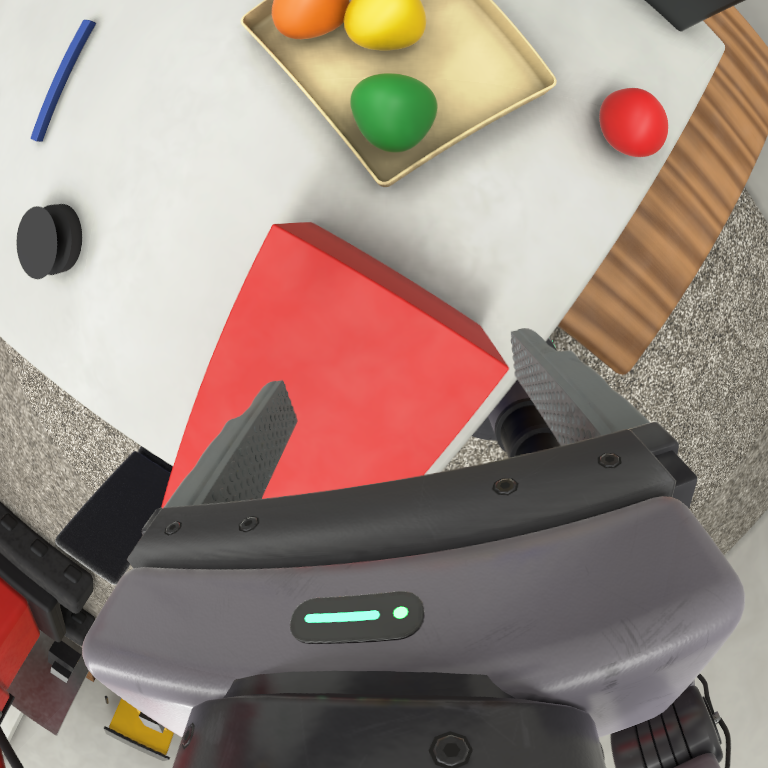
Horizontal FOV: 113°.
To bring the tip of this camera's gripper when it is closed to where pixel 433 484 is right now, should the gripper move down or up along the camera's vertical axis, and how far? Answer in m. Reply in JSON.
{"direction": "down", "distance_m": 0.022}

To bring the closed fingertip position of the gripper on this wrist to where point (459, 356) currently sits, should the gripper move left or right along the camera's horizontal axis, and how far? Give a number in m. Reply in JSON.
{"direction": "right", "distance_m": 0.053}

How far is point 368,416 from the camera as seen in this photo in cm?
33.1

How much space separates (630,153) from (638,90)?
0.07 m

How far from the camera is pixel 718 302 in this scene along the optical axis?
4.104 ft

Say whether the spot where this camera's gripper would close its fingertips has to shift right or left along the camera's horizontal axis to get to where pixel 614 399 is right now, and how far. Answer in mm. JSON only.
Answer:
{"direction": "right", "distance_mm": 59}

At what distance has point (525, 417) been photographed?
862mm

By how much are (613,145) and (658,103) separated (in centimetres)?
7.2

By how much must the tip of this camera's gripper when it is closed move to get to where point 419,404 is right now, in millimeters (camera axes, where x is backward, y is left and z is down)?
(-139, -22, 20)

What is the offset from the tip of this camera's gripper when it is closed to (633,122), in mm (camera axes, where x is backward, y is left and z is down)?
(-76, -232, -248)

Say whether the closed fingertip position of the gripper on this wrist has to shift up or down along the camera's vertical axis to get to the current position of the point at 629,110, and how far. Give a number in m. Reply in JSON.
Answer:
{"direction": "up", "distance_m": 0.261}

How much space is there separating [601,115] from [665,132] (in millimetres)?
71

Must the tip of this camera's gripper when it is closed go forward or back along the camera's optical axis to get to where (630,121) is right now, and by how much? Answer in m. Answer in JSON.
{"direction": "forward", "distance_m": 0.078}

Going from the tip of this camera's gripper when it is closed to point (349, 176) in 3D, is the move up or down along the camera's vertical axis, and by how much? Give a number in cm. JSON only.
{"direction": "up", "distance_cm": 21.3}

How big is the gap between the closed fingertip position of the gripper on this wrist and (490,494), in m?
0.12

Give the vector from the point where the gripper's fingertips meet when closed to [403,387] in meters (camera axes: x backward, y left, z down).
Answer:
(-0.133, -0.009, 0.006)

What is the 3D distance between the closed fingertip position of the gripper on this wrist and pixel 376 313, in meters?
0.12

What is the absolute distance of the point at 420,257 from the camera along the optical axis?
399 mm

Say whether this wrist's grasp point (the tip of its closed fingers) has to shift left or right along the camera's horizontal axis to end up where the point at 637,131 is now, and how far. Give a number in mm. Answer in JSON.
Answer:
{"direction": "right", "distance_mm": 237}

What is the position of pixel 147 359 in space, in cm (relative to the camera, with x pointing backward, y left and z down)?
(-46.2, 32.0, -3.3)
